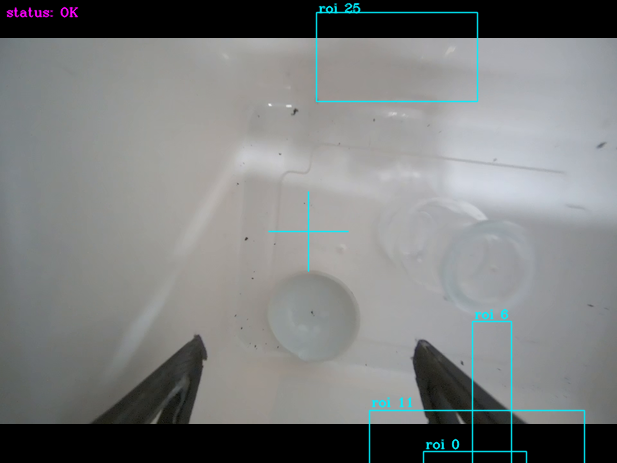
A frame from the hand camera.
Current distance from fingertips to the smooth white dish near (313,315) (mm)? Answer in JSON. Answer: {"answer_mm": 80}
